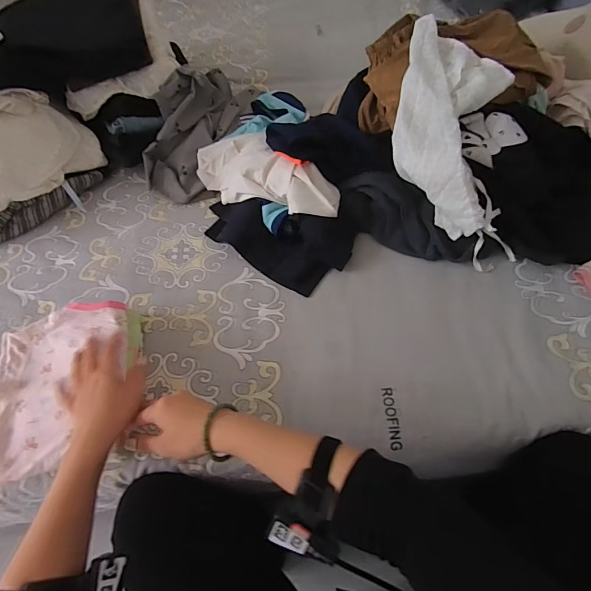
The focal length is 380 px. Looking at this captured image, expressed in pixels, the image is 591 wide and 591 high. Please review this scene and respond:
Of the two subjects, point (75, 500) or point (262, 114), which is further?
point (262, 114)

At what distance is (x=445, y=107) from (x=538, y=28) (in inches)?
21.27

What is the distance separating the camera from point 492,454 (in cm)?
54.3

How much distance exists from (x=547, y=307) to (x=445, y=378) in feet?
0.74

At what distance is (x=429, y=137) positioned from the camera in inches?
22.57

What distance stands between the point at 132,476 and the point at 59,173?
587 millimetres

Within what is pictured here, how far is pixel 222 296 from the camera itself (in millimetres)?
673

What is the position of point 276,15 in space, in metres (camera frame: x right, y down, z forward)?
(-0.062, -0.902, 1.119)

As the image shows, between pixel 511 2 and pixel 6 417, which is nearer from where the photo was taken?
pixel 6 417

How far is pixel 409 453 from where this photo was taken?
54.4cm

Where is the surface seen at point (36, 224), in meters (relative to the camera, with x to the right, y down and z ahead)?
(-0.540, -0.151, 0.784)

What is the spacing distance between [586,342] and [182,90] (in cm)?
88.6

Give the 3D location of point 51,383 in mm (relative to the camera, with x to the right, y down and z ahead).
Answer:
(-337, 119, 543)

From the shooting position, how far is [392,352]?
59.7 cm

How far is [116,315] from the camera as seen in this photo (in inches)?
22.97

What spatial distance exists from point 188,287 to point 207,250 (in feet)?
0.28

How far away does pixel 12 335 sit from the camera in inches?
23.45

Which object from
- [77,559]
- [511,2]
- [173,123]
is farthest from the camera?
[511,2]

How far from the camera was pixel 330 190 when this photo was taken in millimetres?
679

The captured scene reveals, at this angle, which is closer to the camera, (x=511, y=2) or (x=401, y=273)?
(x=401, y=273)

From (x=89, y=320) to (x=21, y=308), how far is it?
208mm

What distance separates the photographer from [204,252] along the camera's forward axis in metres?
0.72

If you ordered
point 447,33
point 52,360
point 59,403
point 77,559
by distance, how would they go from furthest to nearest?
point 447,33 → point 52,360 → point 59,403 → point 77,559
